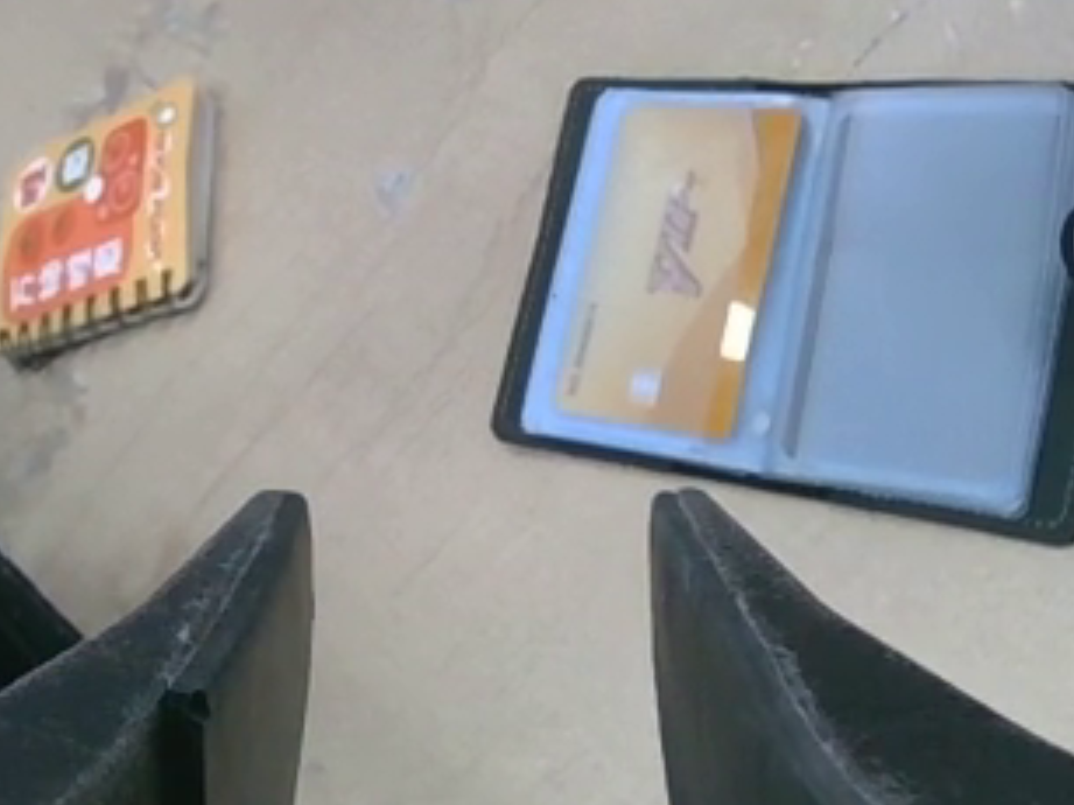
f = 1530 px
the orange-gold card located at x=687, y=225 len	0.085 metres
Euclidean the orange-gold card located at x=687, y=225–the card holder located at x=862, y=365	0.063 metres
